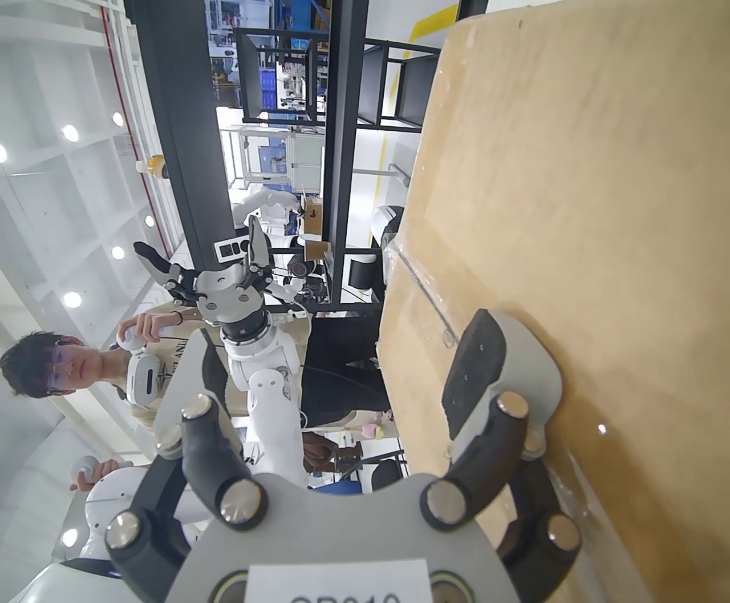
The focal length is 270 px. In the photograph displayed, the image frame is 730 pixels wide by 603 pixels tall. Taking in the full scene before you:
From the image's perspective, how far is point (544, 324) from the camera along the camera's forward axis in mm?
90

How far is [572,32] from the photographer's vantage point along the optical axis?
0.228ft

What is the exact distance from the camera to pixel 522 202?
96 mm

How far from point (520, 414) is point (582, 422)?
1.04 inches

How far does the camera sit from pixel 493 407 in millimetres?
72

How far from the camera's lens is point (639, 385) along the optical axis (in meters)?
0.063

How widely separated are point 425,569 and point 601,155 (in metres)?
0.101

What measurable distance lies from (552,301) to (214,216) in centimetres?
73.3

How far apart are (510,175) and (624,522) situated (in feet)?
0.362

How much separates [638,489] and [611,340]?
0.037m

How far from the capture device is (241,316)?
0.327m

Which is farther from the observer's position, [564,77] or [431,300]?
[431,300]

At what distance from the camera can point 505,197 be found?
0.104 meters

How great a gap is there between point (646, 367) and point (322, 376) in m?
0.813

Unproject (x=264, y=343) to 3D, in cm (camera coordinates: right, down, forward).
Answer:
(-13.2, 6.4, 37.3)

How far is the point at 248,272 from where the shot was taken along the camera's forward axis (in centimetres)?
29.7

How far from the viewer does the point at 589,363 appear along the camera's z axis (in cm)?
7.6

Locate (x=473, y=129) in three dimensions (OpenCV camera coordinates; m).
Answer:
(0.049, -0.073, 0.118)

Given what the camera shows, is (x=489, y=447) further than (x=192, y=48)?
No

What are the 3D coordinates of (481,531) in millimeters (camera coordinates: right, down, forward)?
(23, 46, 52)

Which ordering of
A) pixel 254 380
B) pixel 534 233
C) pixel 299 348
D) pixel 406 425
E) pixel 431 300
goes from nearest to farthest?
pixel 534 233 → pixel 431 300 → pixel 406 425 → pixel 254 380 → pixel 299 348

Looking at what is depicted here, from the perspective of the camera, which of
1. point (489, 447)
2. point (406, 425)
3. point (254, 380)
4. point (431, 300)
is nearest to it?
point (489, 447)
